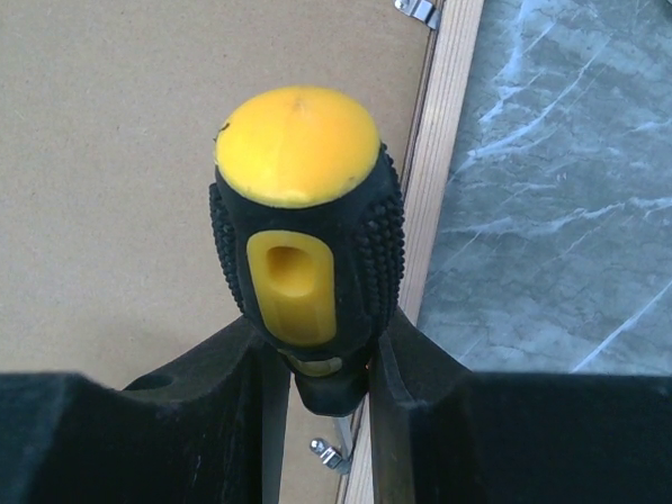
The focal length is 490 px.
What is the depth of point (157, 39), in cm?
19.7
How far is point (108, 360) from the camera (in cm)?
21.6
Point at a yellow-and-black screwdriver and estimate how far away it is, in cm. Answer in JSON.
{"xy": [306, 200], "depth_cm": 6.4}
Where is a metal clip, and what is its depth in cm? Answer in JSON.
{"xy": [412, 6], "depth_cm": 19.8}
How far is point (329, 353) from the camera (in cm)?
9.0
